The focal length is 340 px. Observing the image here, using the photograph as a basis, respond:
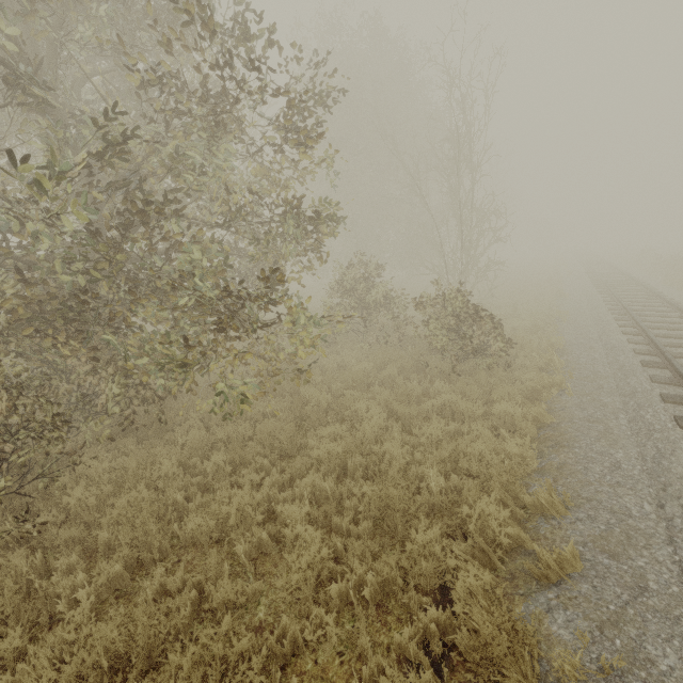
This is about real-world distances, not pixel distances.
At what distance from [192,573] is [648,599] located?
467 cm

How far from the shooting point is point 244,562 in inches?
164

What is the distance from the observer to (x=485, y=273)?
14180mm

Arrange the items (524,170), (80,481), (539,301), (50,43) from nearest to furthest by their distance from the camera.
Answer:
1. (80,481)
2. (50,43)
3. (539,301)
4. (524,170)

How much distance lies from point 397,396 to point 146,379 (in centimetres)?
479

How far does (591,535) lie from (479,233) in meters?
12.8

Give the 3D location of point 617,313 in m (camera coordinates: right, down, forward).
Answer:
(10.12, -1.04, 12.52)

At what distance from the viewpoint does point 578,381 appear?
7.52 m

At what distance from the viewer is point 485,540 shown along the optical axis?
4062mm

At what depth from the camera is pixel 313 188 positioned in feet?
81.7

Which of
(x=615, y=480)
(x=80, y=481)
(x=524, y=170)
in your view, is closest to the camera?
(x=615, y=480)

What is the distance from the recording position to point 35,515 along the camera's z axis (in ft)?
16.6

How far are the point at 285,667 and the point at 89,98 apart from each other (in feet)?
42.7

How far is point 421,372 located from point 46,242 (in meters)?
8.51

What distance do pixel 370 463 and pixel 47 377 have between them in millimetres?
5296

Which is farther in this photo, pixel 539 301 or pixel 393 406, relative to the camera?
pixel 539 301

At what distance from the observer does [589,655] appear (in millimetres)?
2678

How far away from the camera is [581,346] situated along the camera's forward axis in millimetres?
9789

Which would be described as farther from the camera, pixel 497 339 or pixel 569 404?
pixel 497 339

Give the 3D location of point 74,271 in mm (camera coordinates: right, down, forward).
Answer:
(-4186, -1095, 5348)

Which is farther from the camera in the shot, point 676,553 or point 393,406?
point 393,406

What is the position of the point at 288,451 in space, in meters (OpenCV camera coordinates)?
(-0.95, 1.99, 6.15)

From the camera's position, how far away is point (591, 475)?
15.1 ft
